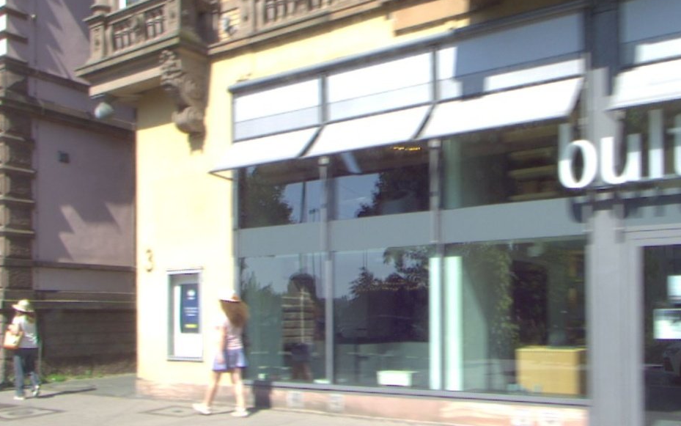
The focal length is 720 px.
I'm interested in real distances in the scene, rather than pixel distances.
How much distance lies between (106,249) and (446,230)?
10.7m

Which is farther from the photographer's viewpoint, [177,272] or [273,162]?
[177,272]

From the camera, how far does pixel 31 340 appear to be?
12.3 meters

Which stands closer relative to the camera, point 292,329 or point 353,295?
point 292,329

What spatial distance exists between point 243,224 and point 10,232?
22.0ft

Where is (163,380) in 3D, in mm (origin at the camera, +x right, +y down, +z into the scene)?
(-2942, 2689, 11965)

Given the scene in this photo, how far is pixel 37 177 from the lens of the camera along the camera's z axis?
631 inches

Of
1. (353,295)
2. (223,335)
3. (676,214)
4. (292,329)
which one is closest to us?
(676,214)

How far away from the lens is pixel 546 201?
29.5 ft

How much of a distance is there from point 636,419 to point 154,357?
26.1 feet

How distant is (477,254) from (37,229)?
1048 cm

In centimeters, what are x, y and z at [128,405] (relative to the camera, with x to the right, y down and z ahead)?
(-324, 284, 1102)

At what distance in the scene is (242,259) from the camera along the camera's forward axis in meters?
11.0

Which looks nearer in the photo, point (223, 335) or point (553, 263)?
point (223, 335)

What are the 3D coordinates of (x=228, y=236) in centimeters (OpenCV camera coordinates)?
(-173, 37, 1141)

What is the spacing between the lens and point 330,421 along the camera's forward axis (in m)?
9.17

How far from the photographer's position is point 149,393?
12089 millimetres

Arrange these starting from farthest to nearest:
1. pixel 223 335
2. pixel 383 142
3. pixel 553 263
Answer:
pixel 553 263
pixel 223 335
pixel 383 142

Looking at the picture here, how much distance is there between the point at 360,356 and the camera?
40.2 feet

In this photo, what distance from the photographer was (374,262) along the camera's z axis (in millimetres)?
14624

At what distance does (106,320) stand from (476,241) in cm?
1106

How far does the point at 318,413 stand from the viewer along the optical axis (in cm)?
972

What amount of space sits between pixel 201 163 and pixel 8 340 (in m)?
4.32
